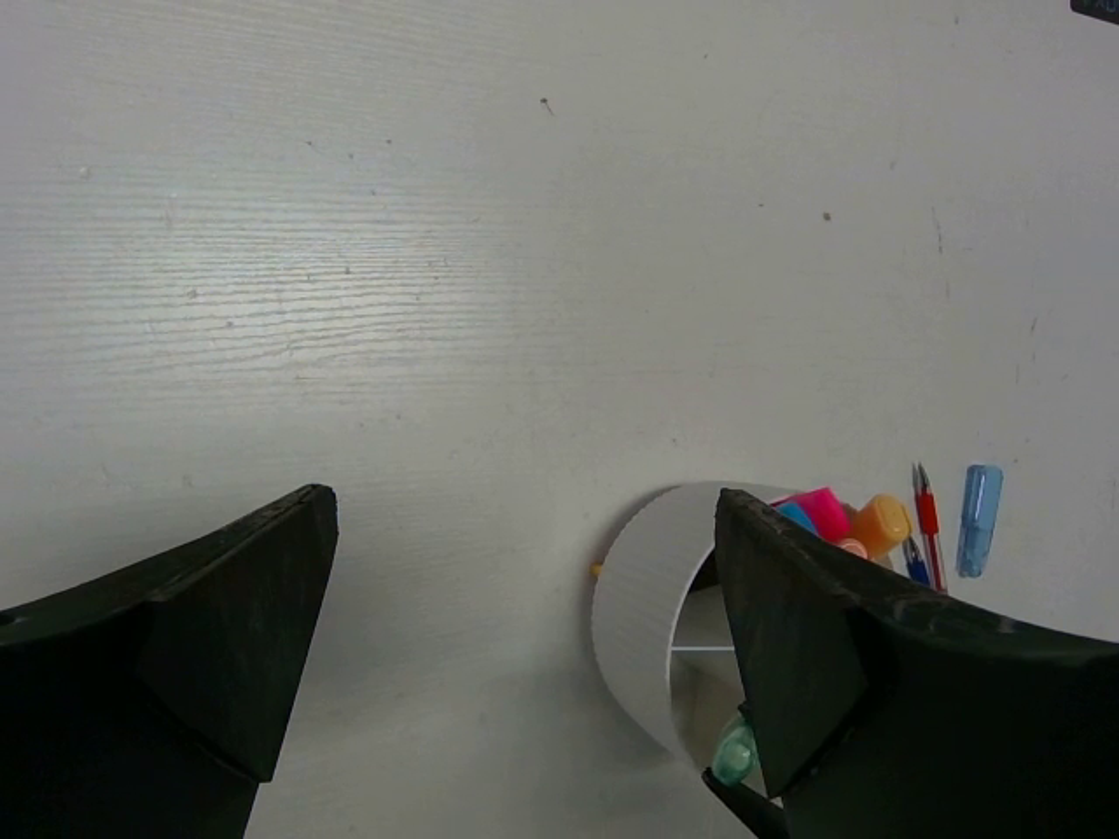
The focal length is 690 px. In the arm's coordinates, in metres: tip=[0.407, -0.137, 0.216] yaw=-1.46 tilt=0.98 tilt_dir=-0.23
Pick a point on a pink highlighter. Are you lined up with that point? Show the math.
Pink highlighter: at (822, 506)
Where the gripper would land, going straight down: (352, 465)
Offset right in the image ≈ 0.182 m
Offset up in the image ≈ -0.015 m
Image right, in the arm's axes = (cos(yaw), sin(yaw)) = (cos(-1.46), sin(-1.46)) = (0.111, -0.994)
Image up, in the arm's axes = (-sin(yaw), cos(yaw)) = (0.994, 0.111)
Move = offset right × image right + offset up × image up = 0.182 × (0.111, -0.994) + (-0.015) × (0.994, 0.111) = (0.005, -0.183) m
New position = tip + move = (0.407, -0.137) + (0.005, -0.183) = (0.412, -0.320) m
Distance to move = √(0.005² + (-0.183)²) = 0.183 m
Lined up (within 0.02 m)? 0.183 ≥ 0.02, so no
